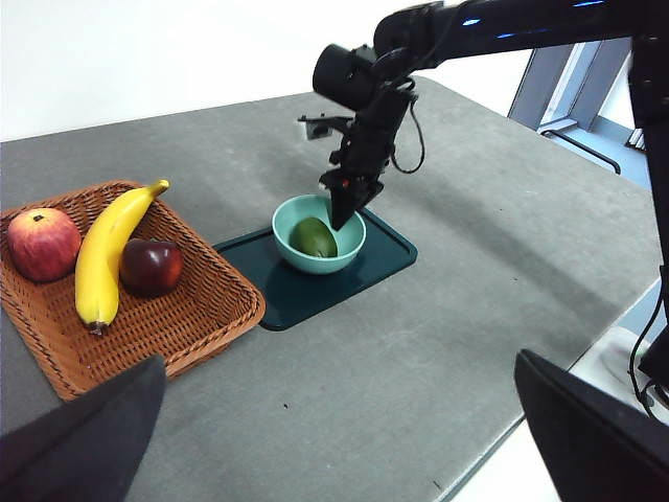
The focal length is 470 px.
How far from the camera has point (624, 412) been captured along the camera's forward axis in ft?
0.29

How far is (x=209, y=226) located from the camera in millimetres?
668

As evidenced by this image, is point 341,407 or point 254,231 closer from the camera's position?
point 341,407

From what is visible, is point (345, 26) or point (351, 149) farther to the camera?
point (345, 26)

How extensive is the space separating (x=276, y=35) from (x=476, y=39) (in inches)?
23.39

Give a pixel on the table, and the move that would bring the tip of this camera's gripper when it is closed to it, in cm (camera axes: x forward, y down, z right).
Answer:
(418, 345), offset (44.0, 8.2, 9.0)

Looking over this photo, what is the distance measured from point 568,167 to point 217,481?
925 millimetres

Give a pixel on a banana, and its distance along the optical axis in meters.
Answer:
(110,251), 0.524 meters

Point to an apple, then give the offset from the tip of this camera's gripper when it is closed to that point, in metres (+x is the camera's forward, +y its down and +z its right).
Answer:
(42, 244), offset (0.368, -0.037, -0.310)

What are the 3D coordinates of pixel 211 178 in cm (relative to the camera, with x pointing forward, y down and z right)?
(76.0, -11.7, -20.9)

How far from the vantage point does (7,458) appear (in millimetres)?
76

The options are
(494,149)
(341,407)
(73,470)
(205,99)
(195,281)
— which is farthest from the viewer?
(494,149)

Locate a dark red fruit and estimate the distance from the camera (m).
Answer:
[152, 266], 0.502 m

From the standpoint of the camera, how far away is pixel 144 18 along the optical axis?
77.1cm

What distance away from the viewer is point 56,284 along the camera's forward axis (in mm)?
526

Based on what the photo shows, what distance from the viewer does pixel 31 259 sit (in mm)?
493

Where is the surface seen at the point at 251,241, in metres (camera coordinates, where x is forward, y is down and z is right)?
(0.656, -0.014, -0.126)

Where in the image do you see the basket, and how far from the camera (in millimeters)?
(200, 313), 534 millimeters

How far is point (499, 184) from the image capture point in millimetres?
907

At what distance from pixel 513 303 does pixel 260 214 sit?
38.3cm

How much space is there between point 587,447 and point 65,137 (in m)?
0.87

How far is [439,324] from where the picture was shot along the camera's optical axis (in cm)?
59.6
